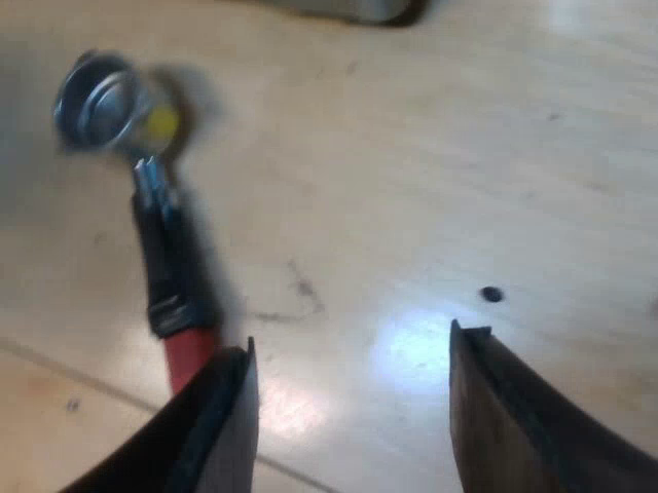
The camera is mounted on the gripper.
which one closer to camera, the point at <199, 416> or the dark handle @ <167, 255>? point at <199, 416>
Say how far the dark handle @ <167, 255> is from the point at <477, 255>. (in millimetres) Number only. 160
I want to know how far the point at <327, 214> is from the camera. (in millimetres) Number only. 325
